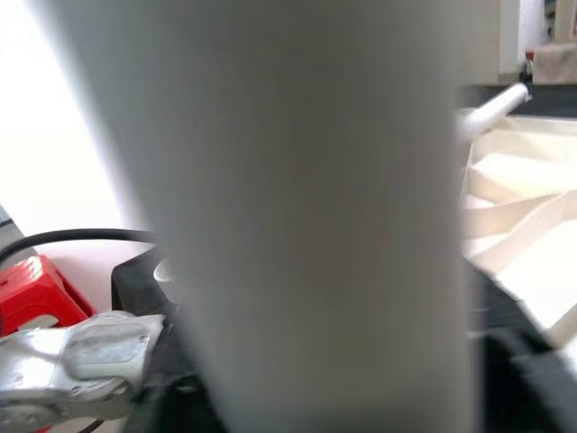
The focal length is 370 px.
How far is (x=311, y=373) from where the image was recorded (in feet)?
0.200

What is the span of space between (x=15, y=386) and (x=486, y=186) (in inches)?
17.65

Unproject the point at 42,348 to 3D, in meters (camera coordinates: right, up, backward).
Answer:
(-0.161, -0.089, -0.238)

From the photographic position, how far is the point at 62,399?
0.718 ft

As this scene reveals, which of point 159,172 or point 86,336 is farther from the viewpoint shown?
point 86,336

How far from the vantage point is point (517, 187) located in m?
0.391

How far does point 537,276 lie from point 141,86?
31.6 centimetres

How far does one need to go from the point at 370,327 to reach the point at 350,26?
0.043 meters

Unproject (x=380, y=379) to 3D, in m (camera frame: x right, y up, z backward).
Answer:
(0.016, -0.029, -0.063)

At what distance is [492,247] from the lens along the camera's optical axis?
1.012ft

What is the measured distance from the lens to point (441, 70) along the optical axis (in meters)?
0.048

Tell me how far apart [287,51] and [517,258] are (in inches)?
12.98

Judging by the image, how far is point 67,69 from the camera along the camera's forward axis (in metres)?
0.046

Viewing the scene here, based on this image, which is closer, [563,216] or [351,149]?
[351,149]

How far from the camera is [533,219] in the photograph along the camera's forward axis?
1.086ft

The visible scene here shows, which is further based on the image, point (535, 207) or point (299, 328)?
point (535, 207)

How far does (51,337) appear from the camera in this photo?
0.796ft

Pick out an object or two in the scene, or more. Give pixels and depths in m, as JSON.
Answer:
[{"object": "white table leg", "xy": [297, 207], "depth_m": 0.049}]
